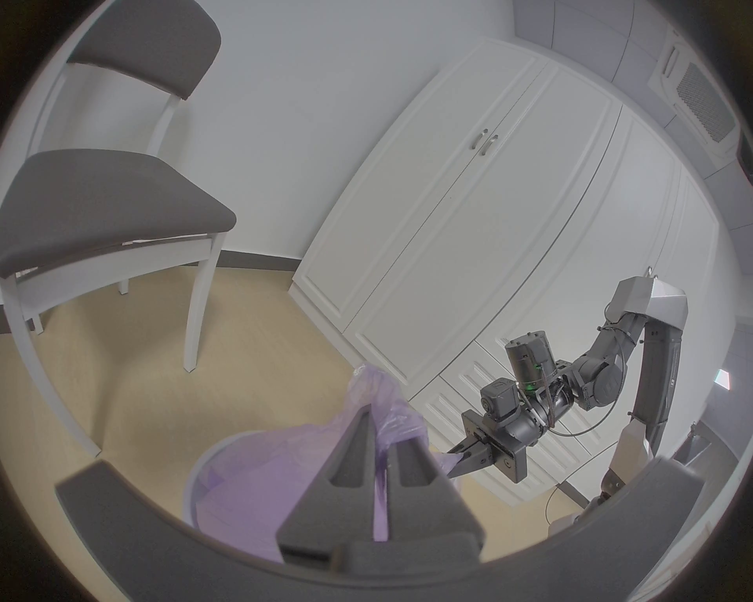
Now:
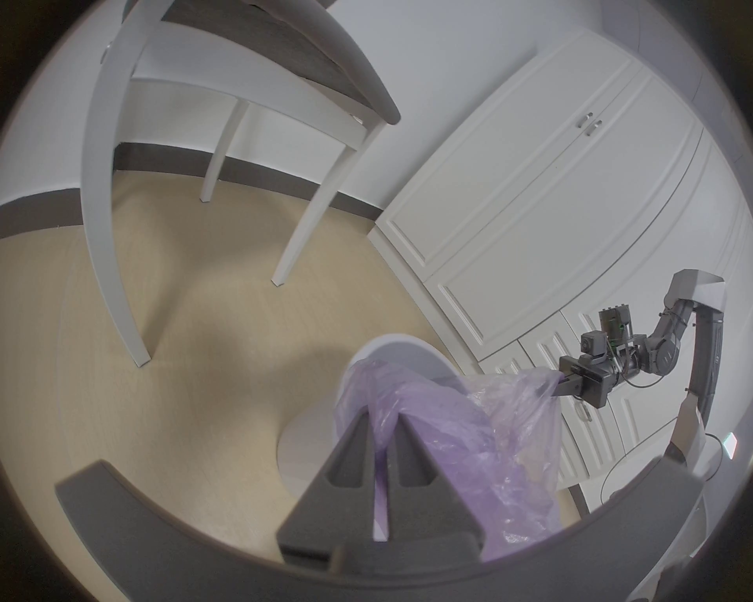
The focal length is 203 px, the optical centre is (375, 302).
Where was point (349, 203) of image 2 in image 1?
[267, 262]
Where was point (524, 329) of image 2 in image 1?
[443, 363]
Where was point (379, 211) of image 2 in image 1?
[298, 262]
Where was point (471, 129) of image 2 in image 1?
[368, 173]
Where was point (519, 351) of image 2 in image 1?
[443, 385]
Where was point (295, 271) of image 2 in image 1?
[206, 352]
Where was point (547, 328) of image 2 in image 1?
[465, 359]
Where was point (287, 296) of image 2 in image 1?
[199, 380]
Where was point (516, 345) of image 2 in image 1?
[439, 381]
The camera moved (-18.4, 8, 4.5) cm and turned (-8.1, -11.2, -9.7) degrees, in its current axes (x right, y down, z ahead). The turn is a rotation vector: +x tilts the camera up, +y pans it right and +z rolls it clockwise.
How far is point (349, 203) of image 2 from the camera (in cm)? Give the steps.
Same point in image 1: (267, 262)
Lens distortion: too large to triangulate
Depth ≈ 103.6 cm
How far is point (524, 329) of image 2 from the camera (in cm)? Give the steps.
Same point in image 1: (443, 363)
Lens distortion: too large to triangulate
Depth ≈ 62.6 cm
